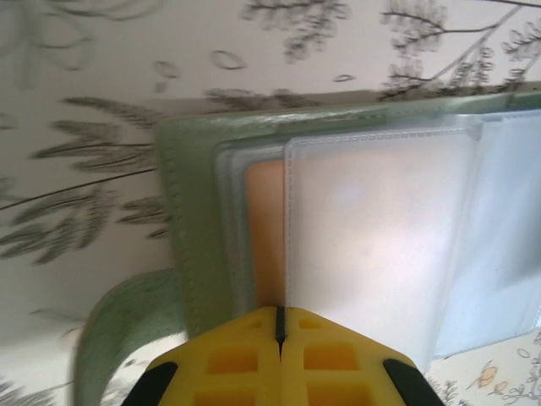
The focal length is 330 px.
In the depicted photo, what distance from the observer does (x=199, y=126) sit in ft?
0.248

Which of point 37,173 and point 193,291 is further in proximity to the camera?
point 193,291

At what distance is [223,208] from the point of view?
0.275 feet

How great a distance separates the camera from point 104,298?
0.086 m

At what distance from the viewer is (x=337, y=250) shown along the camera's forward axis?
0.095 metres

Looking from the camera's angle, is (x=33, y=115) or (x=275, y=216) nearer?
(x=33, y=115)

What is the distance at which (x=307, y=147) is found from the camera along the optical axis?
0.082 metres

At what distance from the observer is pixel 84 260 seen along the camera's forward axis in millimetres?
80

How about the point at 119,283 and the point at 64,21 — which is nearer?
the point at 64,21

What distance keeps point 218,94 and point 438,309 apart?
4.17 inches

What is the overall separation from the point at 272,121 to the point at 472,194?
6.8 centimetres

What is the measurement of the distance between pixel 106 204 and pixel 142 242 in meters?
0.013

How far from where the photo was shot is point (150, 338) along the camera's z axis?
94 millimetres

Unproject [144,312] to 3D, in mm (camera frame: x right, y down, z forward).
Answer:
(-35, 30, 90)

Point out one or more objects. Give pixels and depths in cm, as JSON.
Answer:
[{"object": "beige credit card", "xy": [264, 229], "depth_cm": 8.7}]

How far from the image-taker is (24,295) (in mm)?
79

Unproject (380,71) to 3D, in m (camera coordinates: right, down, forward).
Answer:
(0.028, -0.034, 0.085)

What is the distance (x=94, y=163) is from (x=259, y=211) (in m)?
0.040
